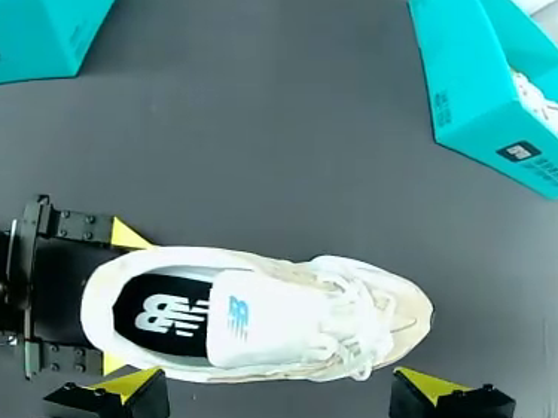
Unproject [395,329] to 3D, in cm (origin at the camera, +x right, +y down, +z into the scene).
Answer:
(9.5, 9.5, 22.6)

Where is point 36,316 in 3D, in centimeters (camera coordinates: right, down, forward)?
(-22.4, 8.7, 21.0)

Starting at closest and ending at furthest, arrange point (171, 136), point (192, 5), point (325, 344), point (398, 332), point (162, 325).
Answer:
point (325, 344) → point (162, 325) → point (398, 332) → point (171, 136) → point (192, 5)

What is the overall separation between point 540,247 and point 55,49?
746 mm

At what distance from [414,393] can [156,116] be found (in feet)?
0.970

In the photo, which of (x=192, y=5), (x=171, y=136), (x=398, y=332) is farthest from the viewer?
(x=192, y=5)

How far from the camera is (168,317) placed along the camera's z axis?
21.0 cm

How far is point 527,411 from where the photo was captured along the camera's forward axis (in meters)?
0.357

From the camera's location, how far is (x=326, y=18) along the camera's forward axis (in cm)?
36.5

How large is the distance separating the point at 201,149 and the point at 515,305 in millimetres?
495

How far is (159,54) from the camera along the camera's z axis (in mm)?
292

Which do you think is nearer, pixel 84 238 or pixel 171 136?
pixel 84 238

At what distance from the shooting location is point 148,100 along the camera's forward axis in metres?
0.279

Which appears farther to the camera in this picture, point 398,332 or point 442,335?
point 442,335

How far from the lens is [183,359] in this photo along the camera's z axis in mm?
187

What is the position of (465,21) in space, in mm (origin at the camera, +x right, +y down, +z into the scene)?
(238, -260, 305)

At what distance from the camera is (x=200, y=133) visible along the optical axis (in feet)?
0.941

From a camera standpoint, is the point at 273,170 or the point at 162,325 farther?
the point at 273,170

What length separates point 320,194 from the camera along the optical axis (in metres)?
0.308

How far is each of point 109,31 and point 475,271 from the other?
0.543 meters

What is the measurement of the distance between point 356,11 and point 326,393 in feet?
1.631

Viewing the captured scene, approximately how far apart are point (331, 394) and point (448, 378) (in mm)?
174

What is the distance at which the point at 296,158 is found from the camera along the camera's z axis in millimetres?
309
